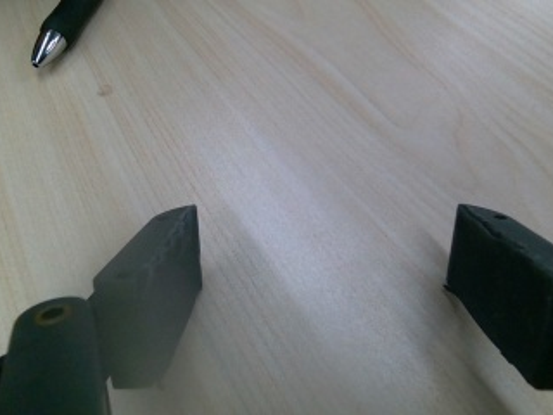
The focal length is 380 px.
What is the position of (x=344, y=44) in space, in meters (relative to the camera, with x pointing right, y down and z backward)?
(0.029, -0.068, -0.156)

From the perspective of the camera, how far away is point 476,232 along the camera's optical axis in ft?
0.26

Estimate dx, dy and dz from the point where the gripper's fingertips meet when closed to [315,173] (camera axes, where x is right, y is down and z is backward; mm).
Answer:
(-1, -17, -11)

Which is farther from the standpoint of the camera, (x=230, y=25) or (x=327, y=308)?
(x=230, y=25)

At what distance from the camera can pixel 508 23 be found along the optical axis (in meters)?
0.16

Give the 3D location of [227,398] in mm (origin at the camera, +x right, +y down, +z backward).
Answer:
(-12, 46, -92)

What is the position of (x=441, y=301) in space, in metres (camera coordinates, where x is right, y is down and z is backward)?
(0.045, 0.026, -0.100)

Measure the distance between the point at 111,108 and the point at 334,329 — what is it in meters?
0.11

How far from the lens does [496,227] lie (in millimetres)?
74

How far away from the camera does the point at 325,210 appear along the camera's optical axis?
116mm

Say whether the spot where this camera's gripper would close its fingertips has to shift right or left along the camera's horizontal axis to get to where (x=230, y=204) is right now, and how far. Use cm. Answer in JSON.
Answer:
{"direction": "left", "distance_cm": 2.8}

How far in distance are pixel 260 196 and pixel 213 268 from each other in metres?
0.03

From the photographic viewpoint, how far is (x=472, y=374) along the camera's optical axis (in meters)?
0.09

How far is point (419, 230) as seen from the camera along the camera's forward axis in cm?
11.1

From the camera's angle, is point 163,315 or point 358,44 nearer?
point 163,315

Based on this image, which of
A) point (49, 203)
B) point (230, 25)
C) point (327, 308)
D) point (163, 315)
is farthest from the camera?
point (230, 25)

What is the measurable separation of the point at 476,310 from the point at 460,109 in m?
0.08

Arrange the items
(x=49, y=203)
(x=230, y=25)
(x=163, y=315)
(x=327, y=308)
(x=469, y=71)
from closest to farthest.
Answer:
(x=163, y=315), (x=327, y=308), (x=49, y=203), (x=469, y=71), (x=230, y=25)

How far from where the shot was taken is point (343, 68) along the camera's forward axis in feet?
0.48

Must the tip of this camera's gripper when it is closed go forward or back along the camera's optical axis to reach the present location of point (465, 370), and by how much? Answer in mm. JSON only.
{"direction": "back", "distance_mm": 20}

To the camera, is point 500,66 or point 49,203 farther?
point 500,66

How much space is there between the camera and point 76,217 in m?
0.12

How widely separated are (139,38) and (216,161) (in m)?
0.08

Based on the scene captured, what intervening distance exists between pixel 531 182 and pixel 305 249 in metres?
0.08

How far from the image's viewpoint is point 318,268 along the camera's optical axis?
10.7 cm

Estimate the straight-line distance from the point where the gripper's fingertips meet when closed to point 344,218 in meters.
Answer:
0.009

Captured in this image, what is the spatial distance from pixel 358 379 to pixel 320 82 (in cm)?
10.5
